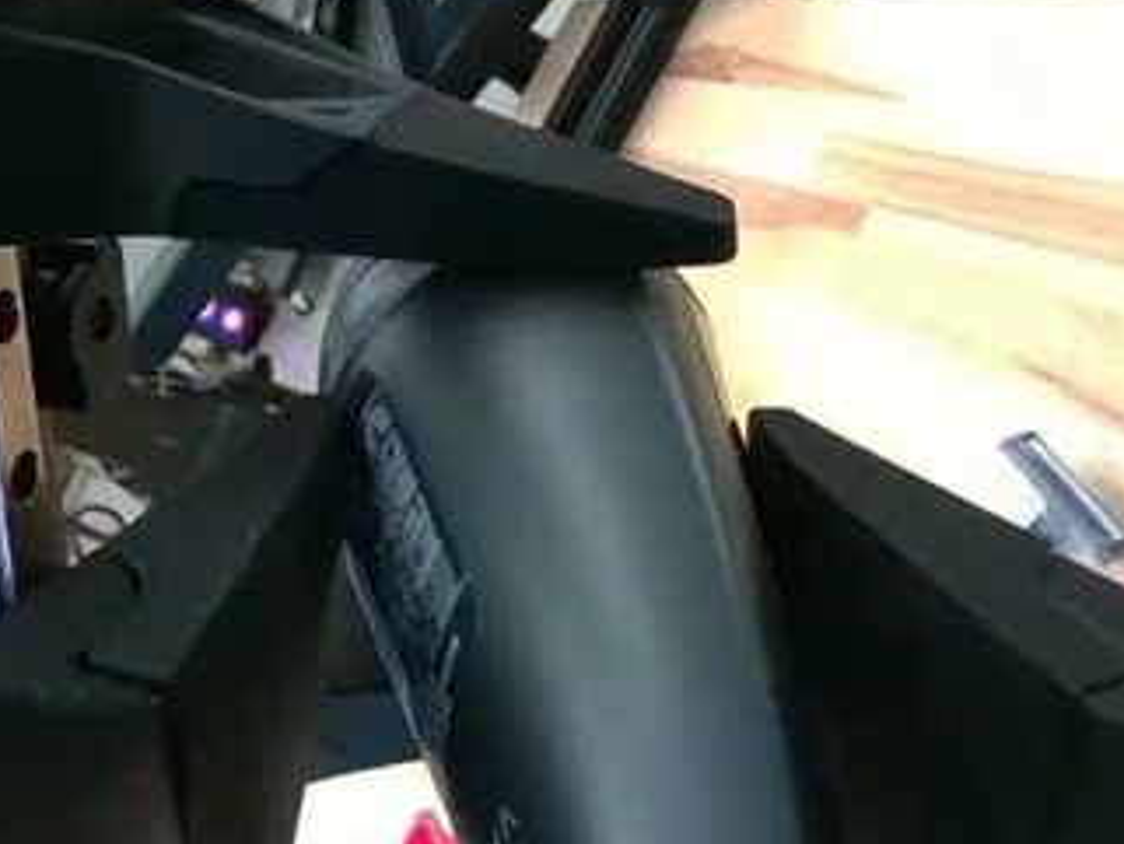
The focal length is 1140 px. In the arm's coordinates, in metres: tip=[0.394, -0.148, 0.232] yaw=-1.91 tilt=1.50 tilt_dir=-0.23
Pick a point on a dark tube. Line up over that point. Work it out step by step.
Dark tube: pixel (537, 562)
Spot straight below the gripper: (544, 456)
Error right in the image: about 0.007 m
Error up in the image: about -0.027 m
Image right, in the arm's axes = (cos(yaw), sin(yaw)) = (cos(-1.91), sin(-1.91)) = (-0.333, -0.943)
Image up, in the arm's axes = (-sin(yaw), cos(yaw)) = (0.943, -0.333)
Move = error right * image right + error up * image up = 0.007 * (-0.333, -0.943) + (-0.027) * (0.943, -0.333) = (-0.028, 0.002) m
Goal = tip + move = (0.394, -0.148) + (-0.028, 0.002) = (0.366, -0.146) m
Length of the move = sqrt((-0.028)^2 + 0.002^2) = 0.028 m
Lined up before moving (within 0.02 m)? 0.028 >= 0.02, so no
